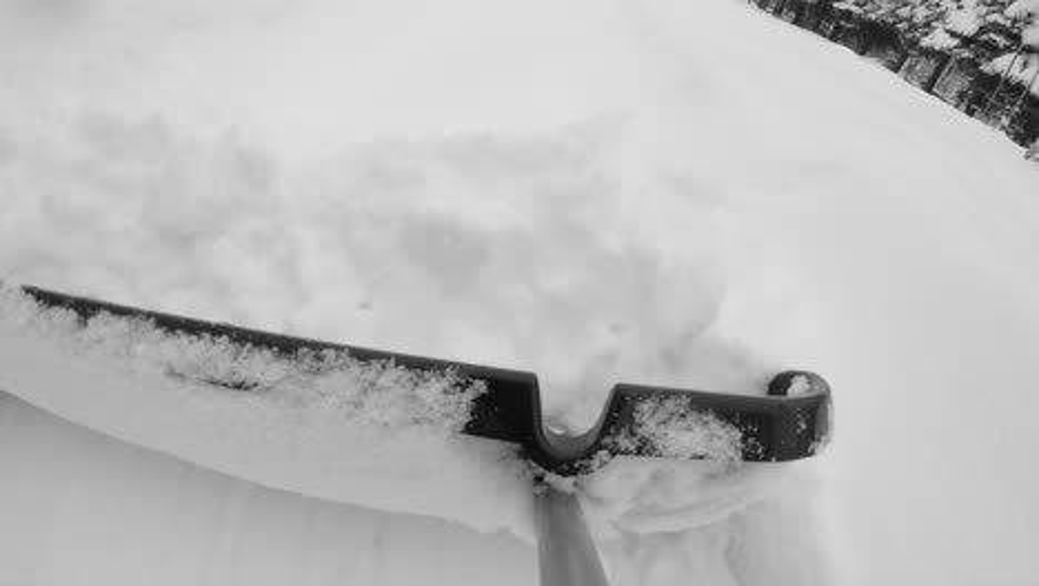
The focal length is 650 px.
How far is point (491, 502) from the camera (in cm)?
45.4
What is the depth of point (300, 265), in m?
0.499
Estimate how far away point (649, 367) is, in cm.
47.2
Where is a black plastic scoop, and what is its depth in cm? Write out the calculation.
Position in the image: (522, 400)
Edge pixels: (23, 287), (822, 440)
Size in the image = sqrt((822 - 23)^2 + (440 - 287)^2) = 814 px
Physical size: about 50.0 cm
Distance = focal length * physical size / size in the image = 650 * 50.0 / 814 = 39.9 cm
